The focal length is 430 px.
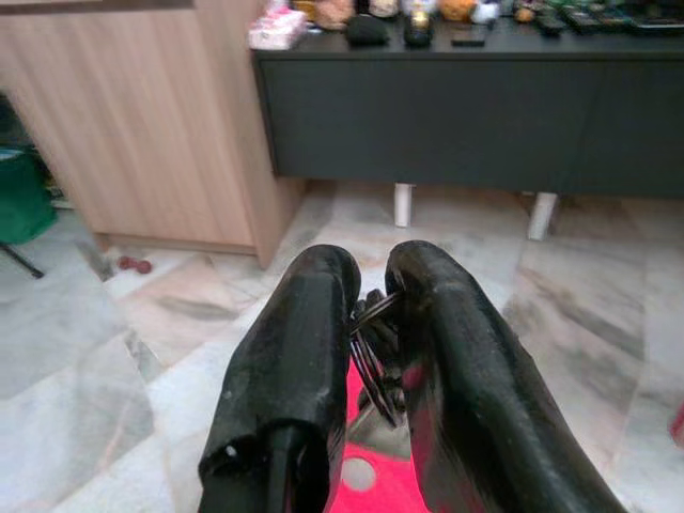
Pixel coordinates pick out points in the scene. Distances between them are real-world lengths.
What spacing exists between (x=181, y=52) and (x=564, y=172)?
0.87 metres

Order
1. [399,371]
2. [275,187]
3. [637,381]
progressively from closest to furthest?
[399,371], [637,381], [275,187]

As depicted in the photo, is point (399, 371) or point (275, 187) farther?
point (275, 187)

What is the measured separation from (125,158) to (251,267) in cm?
41.7

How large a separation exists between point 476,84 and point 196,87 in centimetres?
58.5

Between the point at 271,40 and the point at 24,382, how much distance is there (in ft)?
3.09

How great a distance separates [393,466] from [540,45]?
34.34 inches

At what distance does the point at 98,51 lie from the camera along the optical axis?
2.893ft

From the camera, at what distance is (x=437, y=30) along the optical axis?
98.5 centimetres

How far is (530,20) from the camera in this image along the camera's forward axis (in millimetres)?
1014

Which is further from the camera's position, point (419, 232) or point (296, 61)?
point (419, 232)

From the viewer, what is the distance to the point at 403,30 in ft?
3.32

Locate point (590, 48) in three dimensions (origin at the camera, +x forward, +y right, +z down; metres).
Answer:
(0.852, 0.492, -0.403)

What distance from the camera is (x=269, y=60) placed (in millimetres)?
966

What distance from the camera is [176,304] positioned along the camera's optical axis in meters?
1.10

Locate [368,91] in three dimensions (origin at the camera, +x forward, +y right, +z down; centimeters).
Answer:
(95.8, 5.5, -35.7)

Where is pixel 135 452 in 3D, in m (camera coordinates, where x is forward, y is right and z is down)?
(0.823, -0.403, 0.391)

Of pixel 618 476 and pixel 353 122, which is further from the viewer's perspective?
pixel 353 122

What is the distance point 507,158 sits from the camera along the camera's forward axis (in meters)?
0.99

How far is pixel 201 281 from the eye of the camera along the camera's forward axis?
1165mm

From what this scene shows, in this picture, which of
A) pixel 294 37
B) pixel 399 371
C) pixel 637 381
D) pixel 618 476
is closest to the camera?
pixel 399 371

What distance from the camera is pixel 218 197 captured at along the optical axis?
3.442 ft

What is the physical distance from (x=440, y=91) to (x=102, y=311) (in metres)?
0.99
